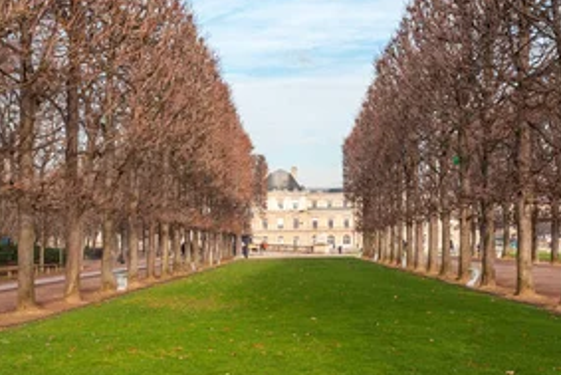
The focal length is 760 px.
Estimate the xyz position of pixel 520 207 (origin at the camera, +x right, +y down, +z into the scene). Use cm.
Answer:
(852, 71, 2668)

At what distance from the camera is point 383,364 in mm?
11704

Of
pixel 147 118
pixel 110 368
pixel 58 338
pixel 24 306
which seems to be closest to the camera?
pixel 110 368

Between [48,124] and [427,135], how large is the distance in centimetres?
1892

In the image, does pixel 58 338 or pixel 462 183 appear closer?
pixel 58 338

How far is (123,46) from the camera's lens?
22718 mm

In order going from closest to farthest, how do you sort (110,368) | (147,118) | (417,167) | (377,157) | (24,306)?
(110,368)
(24,306)
(147,118)
(417,167)
(377,157)

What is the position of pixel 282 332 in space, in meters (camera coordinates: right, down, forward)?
(0.05, 3.05, 15.84)

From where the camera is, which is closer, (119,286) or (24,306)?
(24,306)

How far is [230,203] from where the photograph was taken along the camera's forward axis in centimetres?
6138

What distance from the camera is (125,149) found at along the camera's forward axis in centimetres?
2737

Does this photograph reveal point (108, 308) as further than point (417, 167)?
No

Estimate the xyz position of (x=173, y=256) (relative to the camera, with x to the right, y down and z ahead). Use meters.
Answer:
(-6.65, 4.35, 47.39)

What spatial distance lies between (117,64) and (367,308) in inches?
400

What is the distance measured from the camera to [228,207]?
62.7 meters

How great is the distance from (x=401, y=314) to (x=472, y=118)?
14771mm

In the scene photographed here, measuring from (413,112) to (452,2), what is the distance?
32.9ft

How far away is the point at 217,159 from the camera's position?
4618 centimetres

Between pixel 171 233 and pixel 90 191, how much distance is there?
2120 cm

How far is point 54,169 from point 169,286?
1016 cm

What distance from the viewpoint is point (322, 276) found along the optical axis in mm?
38646

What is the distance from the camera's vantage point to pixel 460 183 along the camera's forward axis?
107ft

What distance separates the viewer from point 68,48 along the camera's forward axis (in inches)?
738
